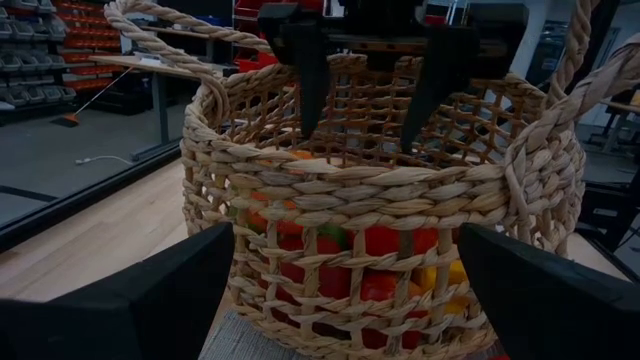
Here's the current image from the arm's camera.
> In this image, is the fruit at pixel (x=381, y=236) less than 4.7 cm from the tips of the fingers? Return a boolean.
false
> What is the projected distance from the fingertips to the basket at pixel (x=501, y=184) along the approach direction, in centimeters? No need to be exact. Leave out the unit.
5
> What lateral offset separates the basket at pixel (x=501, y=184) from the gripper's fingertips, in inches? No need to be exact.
3 to the right
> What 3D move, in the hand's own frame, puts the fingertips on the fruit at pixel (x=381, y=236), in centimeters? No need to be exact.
2 to the right, then 3 down, then 5 forward
